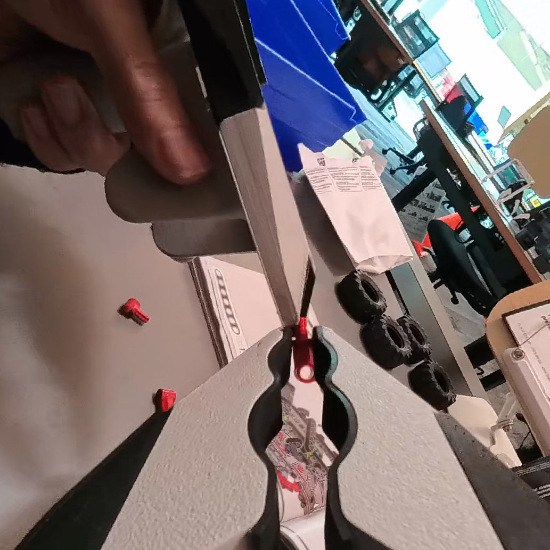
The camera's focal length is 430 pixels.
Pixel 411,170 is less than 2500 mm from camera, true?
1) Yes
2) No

2

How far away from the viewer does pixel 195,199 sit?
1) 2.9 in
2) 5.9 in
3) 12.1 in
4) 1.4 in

2

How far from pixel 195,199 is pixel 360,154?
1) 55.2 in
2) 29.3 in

2

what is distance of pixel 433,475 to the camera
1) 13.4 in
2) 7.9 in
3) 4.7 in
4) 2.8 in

4

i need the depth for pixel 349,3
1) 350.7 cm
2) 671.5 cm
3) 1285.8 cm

1

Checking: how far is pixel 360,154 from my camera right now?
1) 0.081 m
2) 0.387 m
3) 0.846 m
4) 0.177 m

3

